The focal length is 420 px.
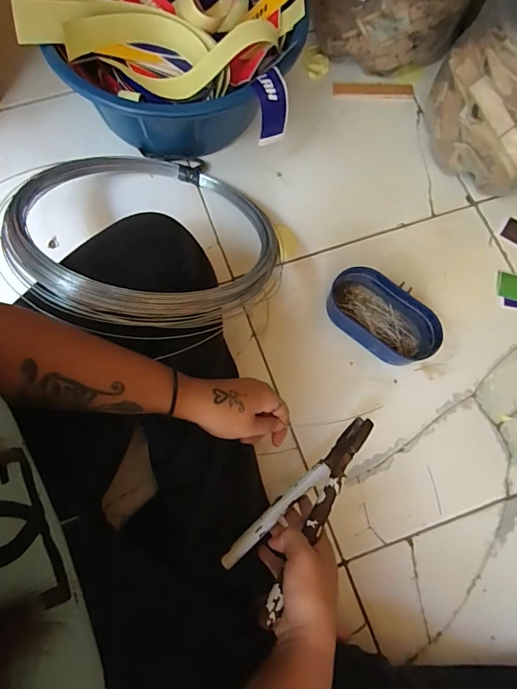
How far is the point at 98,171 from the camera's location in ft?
1.948

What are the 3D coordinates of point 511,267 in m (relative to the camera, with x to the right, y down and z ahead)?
(0.374, -0.114, 0.674)

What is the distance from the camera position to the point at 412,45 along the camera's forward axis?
2.178ft

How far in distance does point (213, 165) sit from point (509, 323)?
0.501m

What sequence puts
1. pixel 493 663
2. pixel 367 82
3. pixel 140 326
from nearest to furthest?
pixel 140 326 → pixel 493 663 → pixel 367 82

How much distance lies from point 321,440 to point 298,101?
0.559 meters

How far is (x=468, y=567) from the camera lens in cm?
53.2

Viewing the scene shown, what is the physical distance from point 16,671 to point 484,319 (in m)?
0.665

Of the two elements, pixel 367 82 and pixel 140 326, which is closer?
pixel 140 326

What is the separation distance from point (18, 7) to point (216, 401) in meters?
0.516

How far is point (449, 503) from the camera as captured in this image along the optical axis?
0.555 metres

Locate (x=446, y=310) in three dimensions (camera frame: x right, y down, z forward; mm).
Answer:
(269, -50, 645)

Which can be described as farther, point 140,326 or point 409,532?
point 409,532

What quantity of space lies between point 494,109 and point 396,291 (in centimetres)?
25.7

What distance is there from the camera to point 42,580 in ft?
0.669

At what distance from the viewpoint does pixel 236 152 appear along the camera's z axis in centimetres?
66.0

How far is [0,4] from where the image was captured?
0.718 metres

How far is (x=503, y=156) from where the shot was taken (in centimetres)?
61.8

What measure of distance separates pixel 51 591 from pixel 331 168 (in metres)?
0.673

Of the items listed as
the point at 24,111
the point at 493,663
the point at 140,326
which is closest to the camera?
the point at 140,326

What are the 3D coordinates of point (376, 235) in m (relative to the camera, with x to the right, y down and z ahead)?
(0.173, -0.166, 0.661)

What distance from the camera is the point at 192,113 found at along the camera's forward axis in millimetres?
530
